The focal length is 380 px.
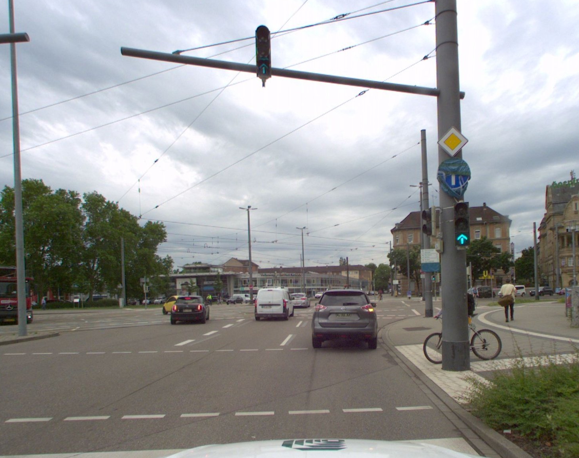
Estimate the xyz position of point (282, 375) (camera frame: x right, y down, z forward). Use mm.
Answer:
(-142, 2726, 6940)

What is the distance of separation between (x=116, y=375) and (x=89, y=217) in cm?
7323

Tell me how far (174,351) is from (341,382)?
5.85 metres

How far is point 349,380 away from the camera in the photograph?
255 inches

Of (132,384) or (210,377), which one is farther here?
(210,377)

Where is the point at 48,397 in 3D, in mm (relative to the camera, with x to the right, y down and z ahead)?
(-3640, 2505, 5633)

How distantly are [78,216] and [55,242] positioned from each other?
8472 mm

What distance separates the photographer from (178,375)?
23.1ft

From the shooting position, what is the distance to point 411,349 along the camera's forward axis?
9.67 m

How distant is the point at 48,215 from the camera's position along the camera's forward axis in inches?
2234

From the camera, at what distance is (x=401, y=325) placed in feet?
53.7

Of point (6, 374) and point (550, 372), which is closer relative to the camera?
point (550, 372)

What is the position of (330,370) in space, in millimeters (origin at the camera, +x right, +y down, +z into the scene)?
(819, 2792, 7309)

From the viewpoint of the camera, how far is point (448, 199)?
746 centimetres

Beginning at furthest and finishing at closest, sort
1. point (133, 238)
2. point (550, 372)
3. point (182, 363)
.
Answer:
point (133, 238)
point (182, 363)
point (550, 372)

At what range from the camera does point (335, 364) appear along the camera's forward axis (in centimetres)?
797

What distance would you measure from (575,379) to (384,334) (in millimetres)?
10261

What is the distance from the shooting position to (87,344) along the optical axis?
481 inches

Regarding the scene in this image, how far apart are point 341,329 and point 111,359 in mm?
5735

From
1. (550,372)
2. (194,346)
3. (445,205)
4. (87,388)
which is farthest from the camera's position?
(194,346)

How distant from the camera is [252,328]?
16.7m

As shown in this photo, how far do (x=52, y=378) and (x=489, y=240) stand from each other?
7847 cm

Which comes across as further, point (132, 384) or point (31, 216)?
point (31, 216)
